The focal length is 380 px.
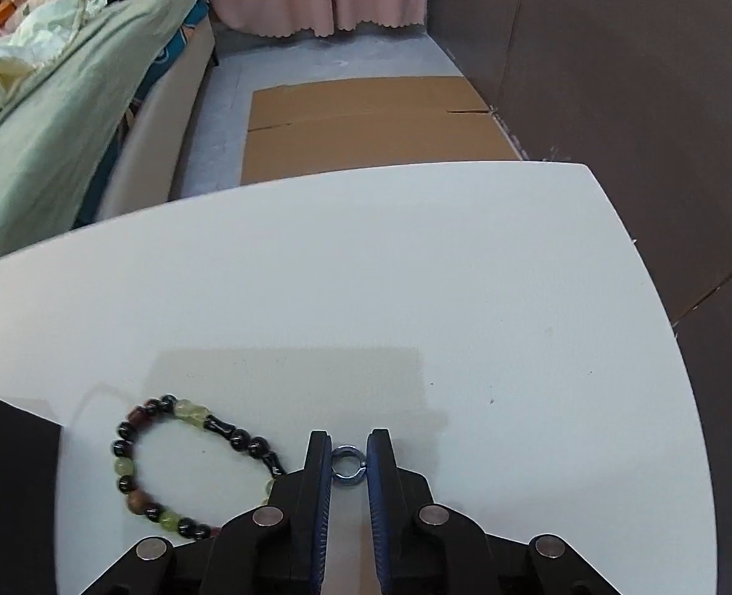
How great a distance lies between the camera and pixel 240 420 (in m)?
0.127

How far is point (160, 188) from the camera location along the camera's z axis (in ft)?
2.059

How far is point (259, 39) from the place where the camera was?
47.23 inches

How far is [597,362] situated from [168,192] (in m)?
0.752

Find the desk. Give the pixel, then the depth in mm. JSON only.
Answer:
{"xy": [464, 293], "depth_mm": 152}

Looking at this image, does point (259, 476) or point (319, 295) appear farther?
point (319, 295)

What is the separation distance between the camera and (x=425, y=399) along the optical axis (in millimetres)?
131

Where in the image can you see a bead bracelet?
(192, 465)

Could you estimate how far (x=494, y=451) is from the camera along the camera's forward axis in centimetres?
12.1

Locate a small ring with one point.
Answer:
[348,465]

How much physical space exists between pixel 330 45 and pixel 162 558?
152.0cm

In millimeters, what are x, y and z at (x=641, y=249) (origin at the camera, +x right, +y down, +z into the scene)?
(442, -93, 492)

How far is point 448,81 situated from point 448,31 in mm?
266

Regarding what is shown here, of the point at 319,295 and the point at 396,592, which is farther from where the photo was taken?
the point at 319,295

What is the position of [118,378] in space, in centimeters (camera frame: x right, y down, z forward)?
(-10.6, 3.2, 13.5)

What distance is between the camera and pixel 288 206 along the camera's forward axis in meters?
0.177

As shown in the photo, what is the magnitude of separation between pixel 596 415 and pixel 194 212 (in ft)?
0.679

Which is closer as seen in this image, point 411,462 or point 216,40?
point 411,462

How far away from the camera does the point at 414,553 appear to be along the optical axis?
0.065 meters

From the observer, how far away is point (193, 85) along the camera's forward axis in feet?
2.784
